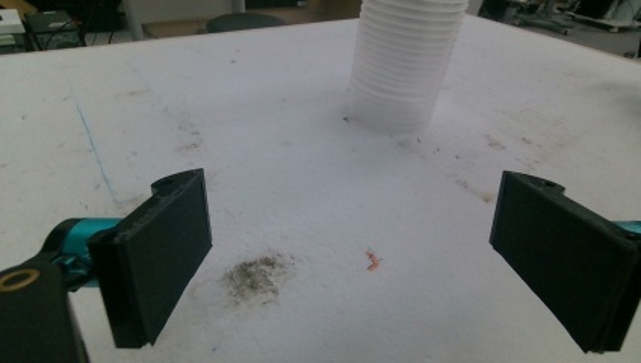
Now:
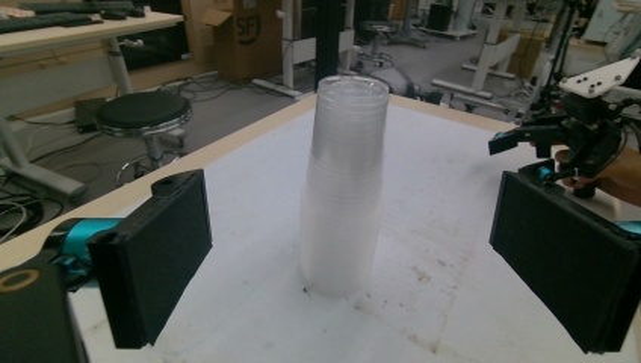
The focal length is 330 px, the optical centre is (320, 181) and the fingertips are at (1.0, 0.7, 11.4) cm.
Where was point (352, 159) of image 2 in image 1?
out of view
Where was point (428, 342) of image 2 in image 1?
[482, 192]
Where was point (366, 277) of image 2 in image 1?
[421, 128]
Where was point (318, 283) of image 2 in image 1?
[360, 119]
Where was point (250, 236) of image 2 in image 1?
[303, 75]
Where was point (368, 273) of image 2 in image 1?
[424, 125]
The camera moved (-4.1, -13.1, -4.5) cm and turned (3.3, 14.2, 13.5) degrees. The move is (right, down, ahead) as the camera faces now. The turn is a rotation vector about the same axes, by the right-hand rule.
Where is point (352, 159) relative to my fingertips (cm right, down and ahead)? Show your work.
Same point in image 1: out of view, so can't triangulate
Depth by eye ~ 23.1 cm
Right of the camera = (x - centre x) * depth / focal length = (352 - 320) * 23.1 / 330 = 2.2 cm
Down from the camera = (y - centre y) * depth / focal length = (159 - 181) * 23.1 / 330 = -1.5 cm
From the fingertips = (right, down, depth) - fingertips = (2.2, -1.5, 23.1) - (1.0, 0.7, 11.4) = (1.2, -2.2, 11.7) cm
Is that point where the fingertips would close? no
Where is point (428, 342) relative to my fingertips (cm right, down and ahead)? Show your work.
Same point in image 1: (482, 192)
Lens distortion: small
Corrected for the turn = (482, 192) rotated by (-3.3, -14.2, -13.5) degrees = (391, 183)
Shift in y = 183 - 342 = -159 px
Pixels from centre = 183 - 181 = 2 px
Depth = (focal length * move down - pixels from centre * move ahead) / shift = (330 * (-13.1) - 2 * (-4.5)) / (-159) = (-4323 - (-9)) / (-159) = -4314 / (-159) = 27.1 cm
Right of the camera ~ 8.9 cm
Down from the camera ~ 13.4 cm
From the fingertips = (right, down, depth) - fingertips = (8.9, 13.4, 27.1) - (1.0, 0.7, 11.4) = (7.9, 12.7, 15.7) cm
Is that point where the fingertips would close? no
